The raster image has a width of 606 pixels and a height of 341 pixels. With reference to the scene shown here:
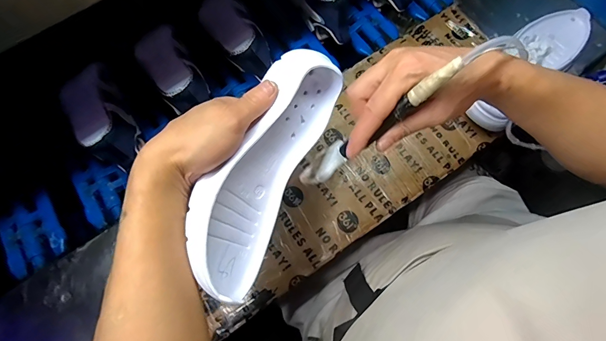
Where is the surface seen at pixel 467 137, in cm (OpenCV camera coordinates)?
(27.5, -5.5, 56.5)

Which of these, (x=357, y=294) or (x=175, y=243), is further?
(x=357, y=294)

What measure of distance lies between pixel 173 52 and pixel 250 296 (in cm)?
42.5

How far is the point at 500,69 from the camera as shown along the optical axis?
0.957 feet

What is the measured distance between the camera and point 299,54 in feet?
1.183

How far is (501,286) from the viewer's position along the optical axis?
0.837 ft

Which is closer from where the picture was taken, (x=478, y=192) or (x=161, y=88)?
(x=161, y=88)

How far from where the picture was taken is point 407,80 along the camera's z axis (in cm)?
27.8

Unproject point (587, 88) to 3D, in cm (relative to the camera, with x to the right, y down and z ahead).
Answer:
(27.0, -7.7, 30.9)

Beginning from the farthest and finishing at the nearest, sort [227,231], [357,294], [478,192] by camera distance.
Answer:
[478,192]
[357,294]
[227,231]

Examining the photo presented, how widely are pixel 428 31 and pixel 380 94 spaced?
419mm

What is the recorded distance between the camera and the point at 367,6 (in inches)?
27.52

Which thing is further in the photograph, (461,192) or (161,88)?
(461,192)

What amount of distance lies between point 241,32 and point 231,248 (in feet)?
1.267

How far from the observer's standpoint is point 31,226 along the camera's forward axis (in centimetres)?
63.6

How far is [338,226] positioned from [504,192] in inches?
13.40

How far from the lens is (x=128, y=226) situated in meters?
0.282

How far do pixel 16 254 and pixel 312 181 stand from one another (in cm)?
56.5

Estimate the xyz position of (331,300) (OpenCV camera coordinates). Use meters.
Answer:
(0.047, 0.205, 0.567)

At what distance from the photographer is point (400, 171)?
0.562 metres

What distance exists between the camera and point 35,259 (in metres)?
0.620

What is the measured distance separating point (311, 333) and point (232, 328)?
11.7 cm

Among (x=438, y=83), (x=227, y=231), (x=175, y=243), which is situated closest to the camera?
(x=438, y=83)
